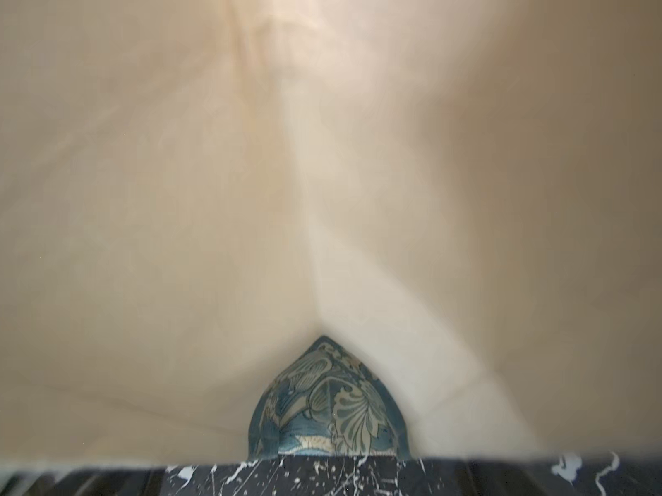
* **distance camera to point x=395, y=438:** 6 in
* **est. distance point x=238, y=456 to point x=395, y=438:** 3 in
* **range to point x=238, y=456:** 6 in
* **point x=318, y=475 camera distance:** 7 in
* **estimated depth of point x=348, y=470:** 7 in
